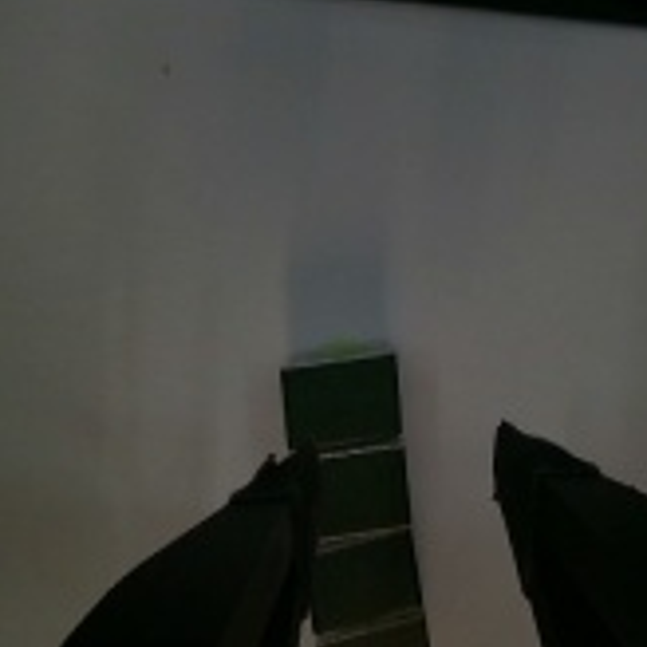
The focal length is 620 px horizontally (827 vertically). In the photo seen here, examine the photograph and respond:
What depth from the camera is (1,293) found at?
0.805 ft

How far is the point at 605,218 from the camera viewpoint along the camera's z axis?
231mm

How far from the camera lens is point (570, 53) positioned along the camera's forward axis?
23.1 cm

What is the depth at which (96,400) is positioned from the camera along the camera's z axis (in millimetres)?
244

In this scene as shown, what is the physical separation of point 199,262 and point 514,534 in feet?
0.495

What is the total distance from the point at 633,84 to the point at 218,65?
0.510ft

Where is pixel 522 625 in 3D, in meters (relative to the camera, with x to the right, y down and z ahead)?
(0.079, 0.090, 0.234)

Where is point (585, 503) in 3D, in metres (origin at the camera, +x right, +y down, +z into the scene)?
(0.044, 0.022, 0.098)

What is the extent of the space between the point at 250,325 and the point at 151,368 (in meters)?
0.040

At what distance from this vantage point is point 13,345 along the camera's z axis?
0.246m

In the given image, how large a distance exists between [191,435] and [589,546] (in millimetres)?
177

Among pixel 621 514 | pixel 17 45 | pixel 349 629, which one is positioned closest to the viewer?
pixel 621 514

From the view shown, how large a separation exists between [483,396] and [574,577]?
136 mm

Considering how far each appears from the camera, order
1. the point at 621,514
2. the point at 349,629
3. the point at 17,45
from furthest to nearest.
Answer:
1. the point at 17,45
2. the point at 349,629
3. the point at 621,514

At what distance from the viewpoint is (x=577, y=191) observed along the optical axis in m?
0.231

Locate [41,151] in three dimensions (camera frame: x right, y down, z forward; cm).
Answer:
(-10.4, -4.7, 24.3)

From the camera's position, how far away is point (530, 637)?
0.234 meters

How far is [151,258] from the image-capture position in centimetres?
24.1

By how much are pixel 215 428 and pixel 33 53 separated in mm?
122

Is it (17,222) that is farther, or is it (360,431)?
(17,222)

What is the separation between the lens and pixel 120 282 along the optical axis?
24.2cm

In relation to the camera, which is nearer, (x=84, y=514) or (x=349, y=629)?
(x=349, y=629)
